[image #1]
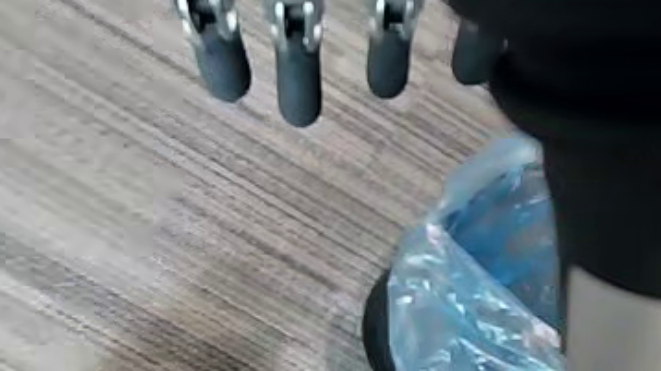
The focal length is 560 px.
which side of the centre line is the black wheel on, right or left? left
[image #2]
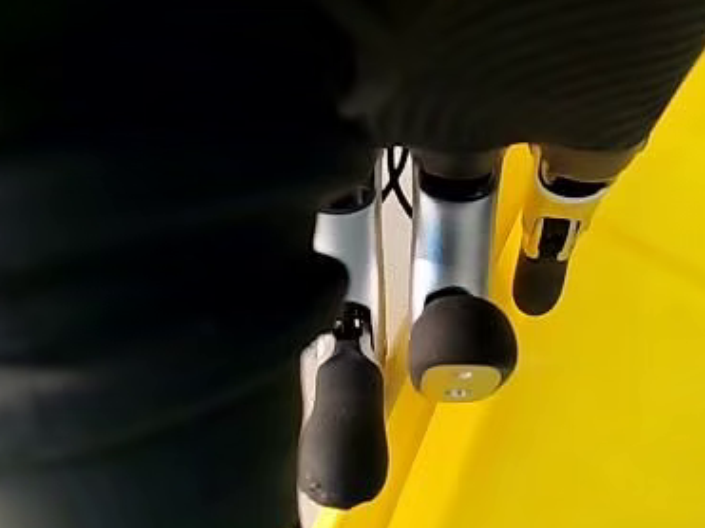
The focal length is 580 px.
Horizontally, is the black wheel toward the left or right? right
